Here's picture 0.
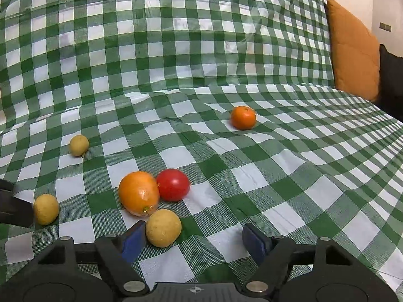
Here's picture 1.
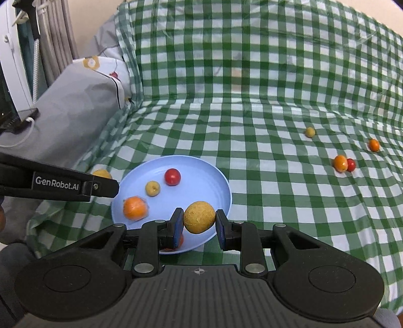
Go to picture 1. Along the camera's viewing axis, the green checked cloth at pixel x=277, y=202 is 0.302 m out.
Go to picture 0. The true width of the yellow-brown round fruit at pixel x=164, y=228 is 0.025 m.
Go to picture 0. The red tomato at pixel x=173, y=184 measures 0.028 m across.
